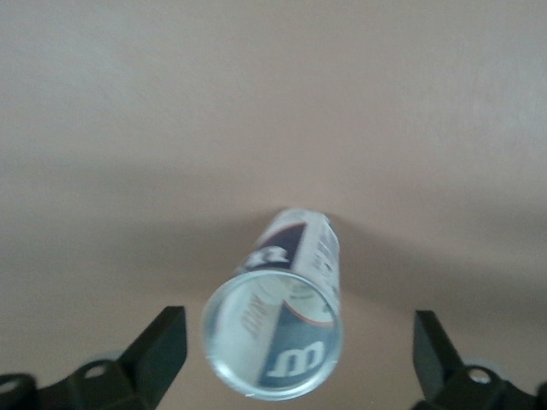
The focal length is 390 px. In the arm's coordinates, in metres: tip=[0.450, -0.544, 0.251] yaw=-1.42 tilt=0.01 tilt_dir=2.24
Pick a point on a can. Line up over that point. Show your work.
Can: pixel (271, 321)
Going straight down, the gripper lands at: (308, 287)
Error right in the image: about -0.025 m
Error up in the image: about -0.035 m
Image right, in the arm's axes = (cos(yaw), sin(yaw)) = (cos(-1.42), sin(-1.42)) = (0.150, -0.989)
Image up, in the arm's axes = (-sin(yaw), cos(yaw)) = (0.989, 0.150)
Move = error right * image right + error up * image up = -0.025 * (0.150, -0.989) + (-0.035) * (0.989, 0.150) = (-0.038, 0.019) m
Target = tip + move = (0.450, -0.544) + (-0.038, 0.019) = (0.412, -0.525) m
Length of the move = sqrt((-0.038)^2 + 0.019^2) = 0.042 m
Lined up before the move (within 0.02 m)? 0.042 >= 0.02, so no
